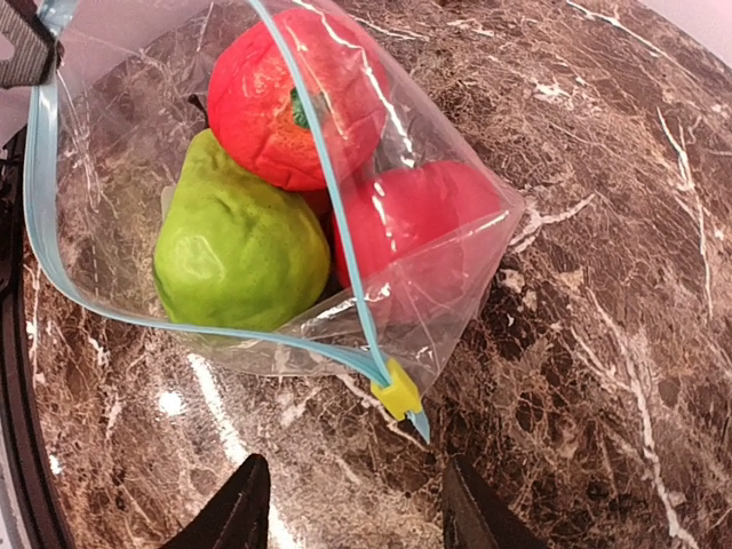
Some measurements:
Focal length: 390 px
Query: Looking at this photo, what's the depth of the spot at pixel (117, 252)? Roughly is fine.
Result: approx. 26 cm
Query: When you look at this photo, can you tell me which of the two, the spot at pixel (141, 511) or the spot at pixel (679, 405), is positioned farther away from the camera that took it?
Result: the spot at pixel (141, 511)
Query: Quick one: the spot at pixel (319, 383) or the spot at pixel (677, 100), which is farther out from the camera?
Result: the spot at pixel (677, 100)
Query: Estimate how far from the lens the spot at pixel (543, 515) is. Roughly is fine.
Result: approx. 15 cm
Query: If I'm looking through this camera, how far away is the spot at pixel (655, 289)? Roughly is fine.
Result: approx. 18 cm
